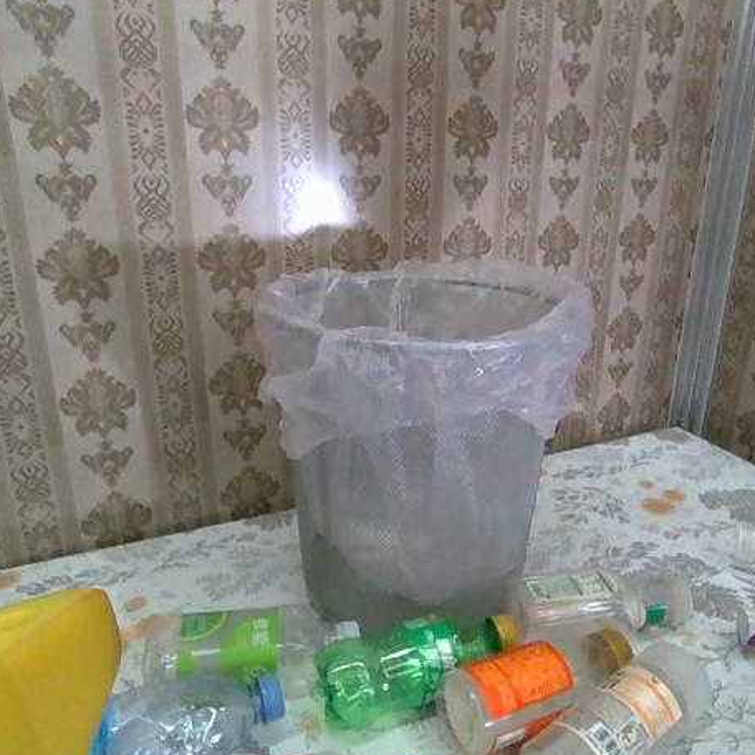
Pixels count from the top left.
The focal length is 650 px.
If the green bottle near (x=373, y=679) were exchanged with the orange NFC bottle near (x=502, y=699), would the green bottle near (x=373, y=679) have to travel rightward in the camera's view? -> yes
A hand reaching in from which edge of the photo is more likely to knock the orange NFC bottle near (x=502, y=699), left or right? -> right
